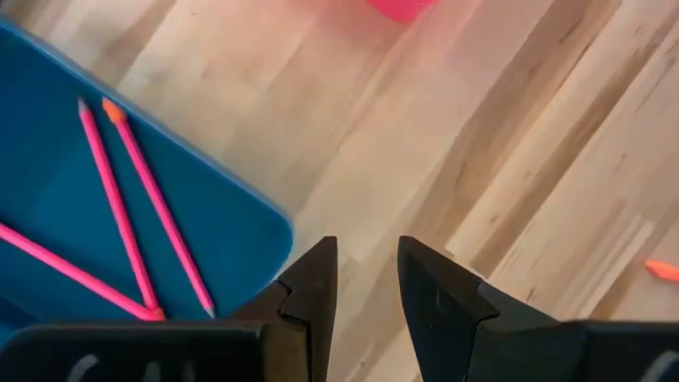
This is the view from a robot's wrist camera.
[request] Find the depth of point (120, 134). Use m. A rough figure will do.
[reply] 0.25 meters
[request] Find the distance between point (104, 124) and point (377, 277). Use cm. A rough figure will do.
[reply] 23 centimeters
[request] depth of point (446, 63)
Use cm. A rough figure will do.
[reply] 26 centimeters
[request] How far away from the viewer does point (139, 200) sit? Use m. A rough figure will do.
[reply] 0.25 meters
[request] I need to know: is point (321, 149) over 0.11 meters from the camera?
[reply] yep
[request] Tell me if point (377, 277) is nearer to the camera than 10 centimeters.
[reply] nope
